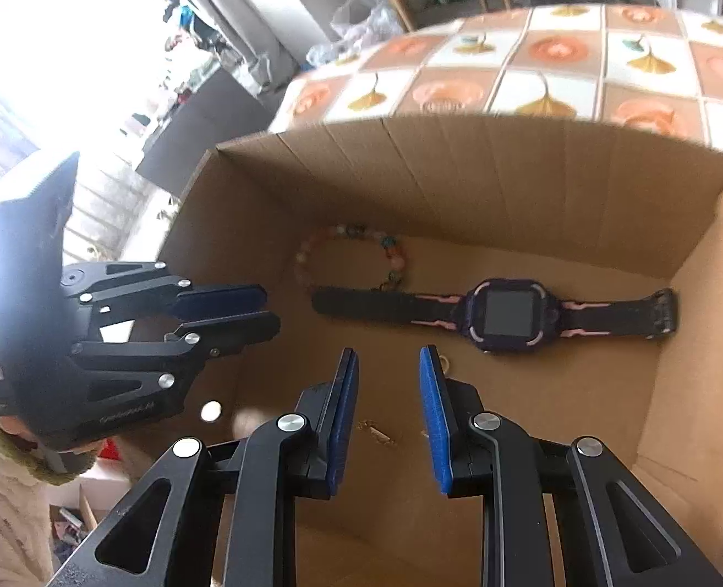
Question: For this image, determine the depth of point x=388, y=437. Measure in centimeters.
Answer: 21

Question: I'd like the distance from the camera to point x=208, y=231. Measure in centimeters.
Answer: 23

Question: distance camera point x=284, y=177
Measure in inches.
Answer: 9

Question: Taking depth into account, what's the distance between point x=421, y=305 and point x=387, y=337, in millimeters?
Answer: 39

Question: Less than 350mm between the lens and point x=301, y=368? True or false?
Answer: True.

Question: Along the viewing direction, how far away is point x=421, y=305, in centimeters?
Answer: 21

